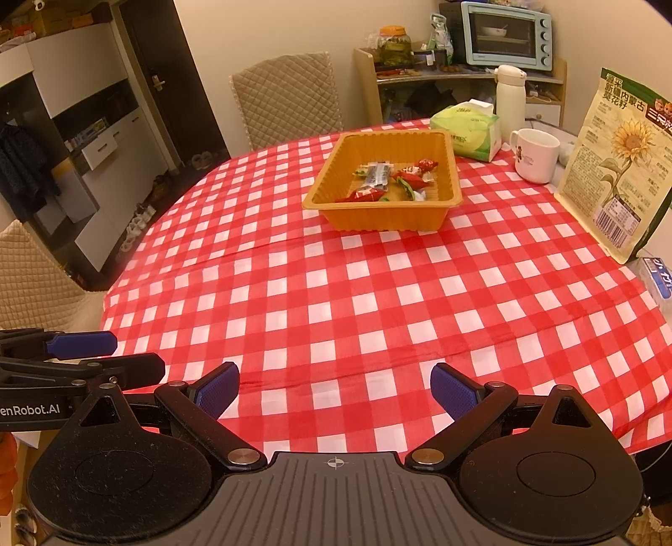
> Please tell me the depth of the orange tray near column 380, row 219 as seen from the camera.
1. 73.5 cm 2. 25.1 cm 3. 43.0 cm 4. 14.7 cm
3
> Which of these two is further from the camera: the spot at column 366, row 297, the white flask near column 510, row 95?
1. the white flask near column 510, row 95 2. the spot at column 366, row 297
1
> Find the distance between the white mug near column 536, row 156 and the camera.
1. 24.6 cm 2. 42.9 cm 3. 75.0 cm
2
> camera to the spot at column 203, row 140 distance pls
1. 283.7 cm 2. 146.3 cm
1
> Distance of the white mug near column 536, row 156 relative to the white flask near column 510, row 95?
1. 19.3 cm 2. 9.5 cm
1
